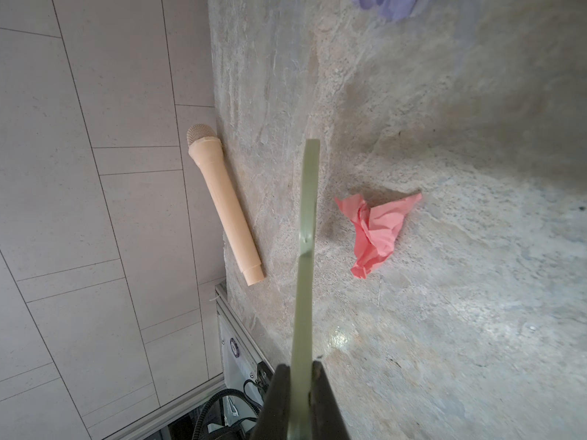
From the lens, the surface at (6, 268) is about 14.1 in away.
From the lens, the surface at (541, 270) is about 4.5 in away.
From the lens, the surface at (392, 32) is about 6.2 in away.
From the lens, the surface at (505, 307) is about 5.0 in away.
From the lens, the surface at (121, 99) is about 15.0 in away.
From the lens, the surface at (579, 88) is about 4.0 in away.
